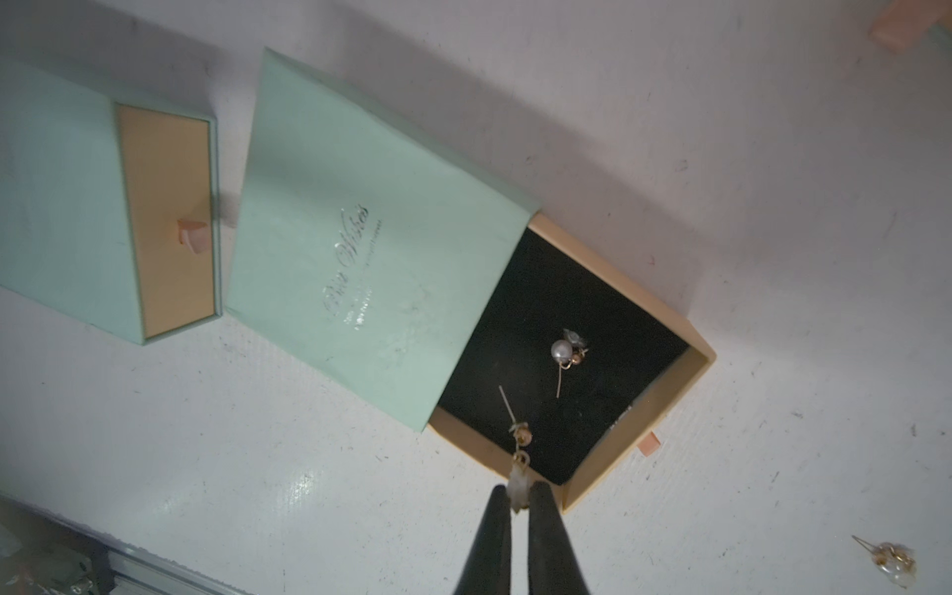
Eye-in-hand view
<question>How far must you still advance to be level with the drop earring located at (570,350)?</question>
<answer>Approximately 0.047 metres</answer>
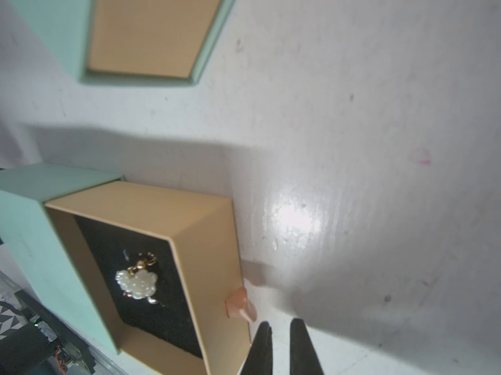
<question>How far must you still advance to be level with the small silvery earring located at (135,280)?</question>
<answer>Approximately 0.021 metres</answer>
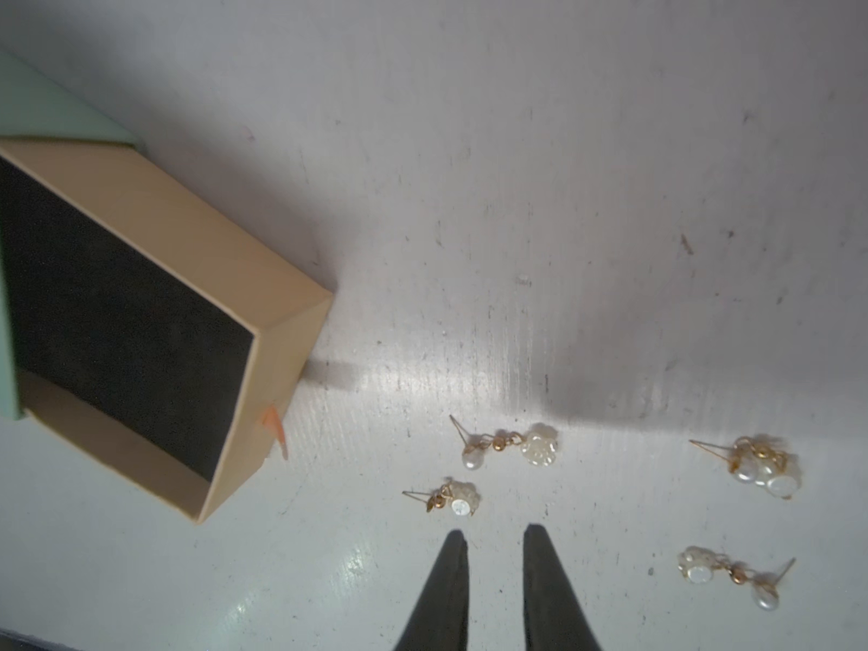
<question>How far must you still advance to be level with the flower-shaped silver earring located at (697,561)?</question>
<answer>Approximately 0.018 metres</answer>
